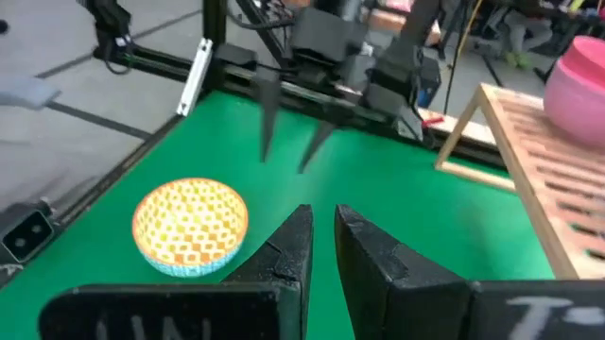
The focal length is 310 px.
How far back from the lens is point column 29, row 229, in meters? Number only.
0.315
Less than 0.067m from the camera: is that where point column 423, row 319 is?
yes
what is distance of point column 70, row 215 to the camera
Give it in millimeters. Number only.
374
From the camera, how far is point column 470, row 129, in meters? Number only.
0.690
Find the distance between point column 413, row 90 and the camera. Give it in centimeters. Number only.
56.2
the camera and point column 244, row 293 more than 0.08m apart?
no
